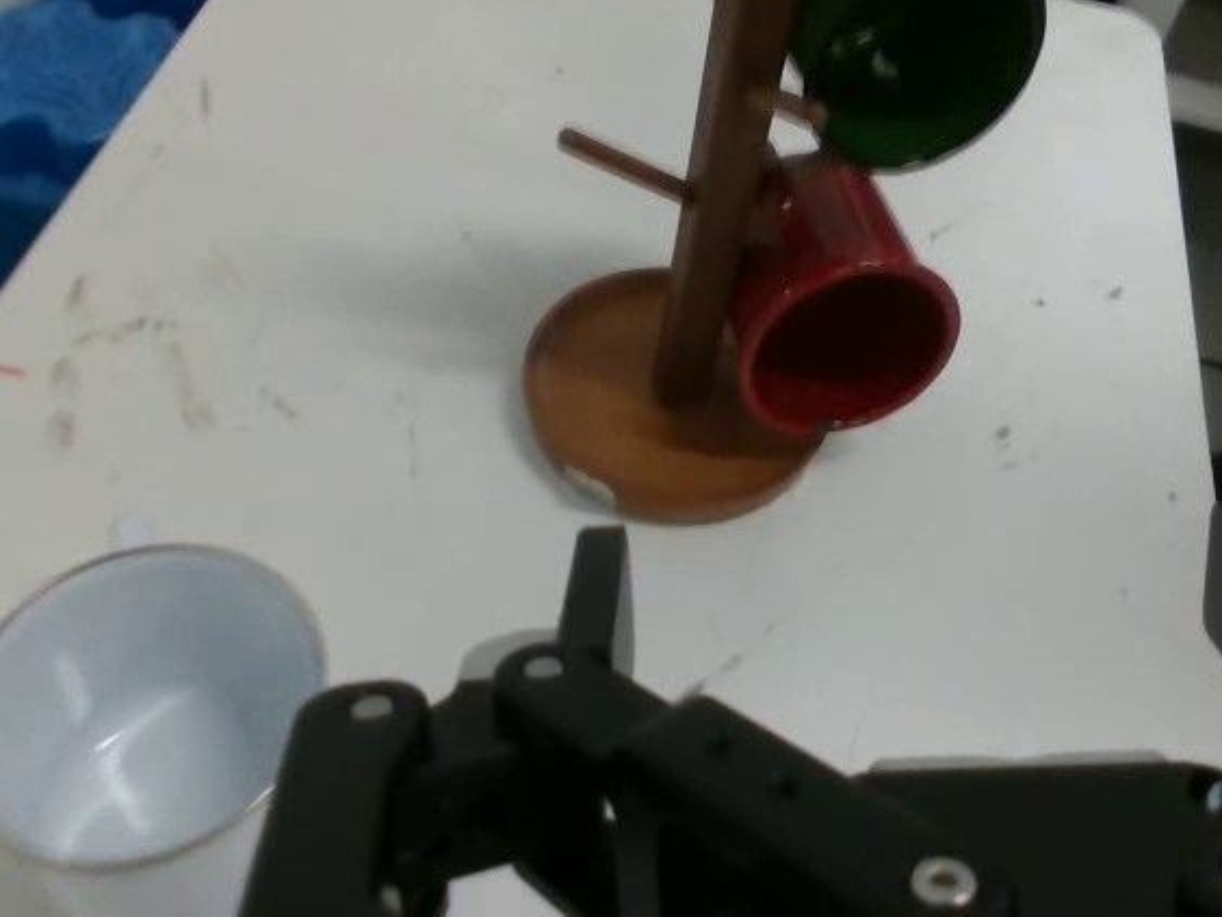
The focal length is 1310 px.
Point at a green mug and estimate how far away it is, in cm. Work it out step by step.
Pixel: (921, 16)
Opposite edges: (802, 2), (1039, 53)
Size in the image = √((1039 - 802)² + (53 - 2)²) = 242 px
Actual size ≈ 9.0 cm
Depth = focal length × actual size / size in the image = 1310 × 9.0 / 242 = 48.7 cm
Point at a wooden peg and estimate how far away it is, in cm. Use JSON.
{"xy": [575, 141], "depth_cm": 49.2}
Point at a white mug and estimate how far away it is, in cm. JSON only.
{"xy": [161, 668], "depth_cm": 48.4}
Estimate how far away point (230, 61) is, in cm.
74.7
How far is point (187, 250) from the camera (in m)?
0.653
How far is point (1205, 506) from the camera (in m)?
0.641
